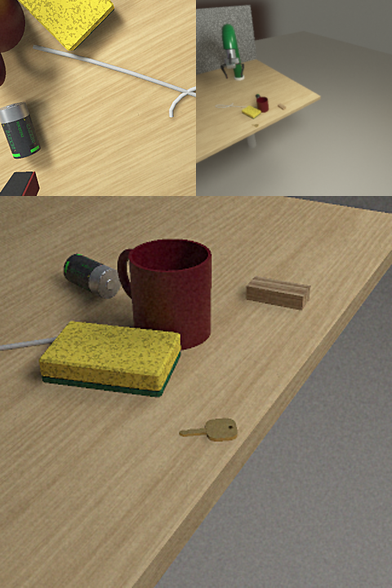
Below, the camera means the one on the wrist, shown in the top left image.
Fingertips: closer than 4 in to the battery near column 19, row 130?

Nope

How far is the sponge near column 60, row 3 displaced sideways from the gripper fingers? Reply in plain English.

I'd say 2.9 in to the left.

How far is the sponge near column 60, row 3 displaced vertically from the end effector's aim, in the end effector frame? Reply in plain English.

1.8 in up in the wrist view.

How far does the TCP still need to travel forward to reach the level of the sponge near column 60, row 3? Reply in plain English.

Around 8.2 in forward.

